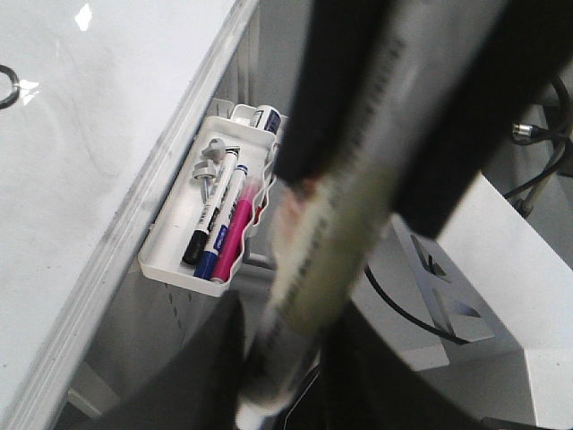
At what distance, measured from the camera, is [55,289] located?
214mm

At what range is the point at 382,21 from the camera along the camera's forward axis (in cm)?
6.3

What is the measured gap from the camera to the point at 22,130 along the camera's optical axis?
0.22 meters

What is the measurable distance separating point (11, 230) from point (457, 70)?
208mm

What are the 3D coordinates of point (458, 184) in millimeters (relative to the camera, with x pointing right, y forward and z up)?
(26, 68, 2)

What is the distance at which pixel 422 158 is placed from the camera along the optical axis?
0.07 meters

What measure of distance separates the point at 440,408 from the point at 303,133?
0.153 feet

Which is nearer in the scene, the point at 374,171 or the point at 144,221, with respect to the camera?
the point at 374,171

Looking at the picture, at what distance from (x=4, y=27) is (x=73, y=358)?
0.17 m

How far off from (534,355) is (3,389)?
0.39m

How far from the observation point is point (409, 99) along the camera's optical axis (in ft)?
0.22

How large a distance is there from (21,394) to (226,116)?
0.46m

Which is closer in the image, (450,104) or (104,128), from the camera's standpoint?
(450,104)

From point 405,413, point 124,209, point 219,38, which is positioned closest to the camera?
point 405,413

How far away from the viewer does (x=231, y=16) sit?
0.38m

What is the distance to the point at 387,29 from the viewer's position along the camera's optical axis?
0.06 m

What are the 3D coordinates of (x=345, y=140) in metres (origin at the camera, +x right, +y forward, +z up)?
(0.009, 0.072, 0.009)

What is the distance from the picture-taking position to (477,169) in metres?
0.07

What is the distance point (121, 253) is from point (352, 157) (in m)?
0.20

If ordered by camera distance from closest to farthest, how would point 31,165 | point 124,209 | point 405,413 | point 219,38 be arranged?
point 405,413 → point 31,165 → point 124,209 → point 219,38

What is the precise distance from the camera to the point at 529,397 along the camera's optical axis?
1.219 ft

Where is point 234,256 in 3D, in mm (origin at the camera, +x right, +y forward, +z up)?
(-51, 427, -58)

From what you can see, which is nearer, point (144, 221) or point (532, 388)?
point (144, 221)
